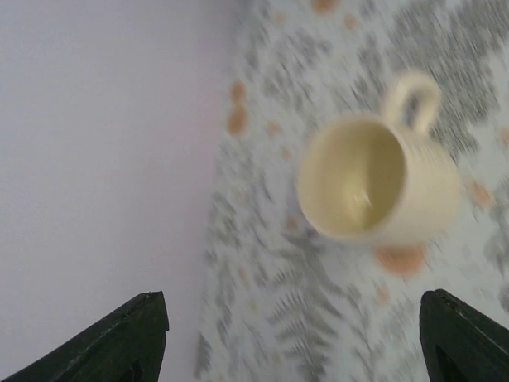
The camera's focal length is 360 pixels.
Distance (the mug seen at (379, 181), the handle seen at (418, 84)): 9.6cm
closer one (the mug, the handle): the handle
true width of the mug: 11.1cm
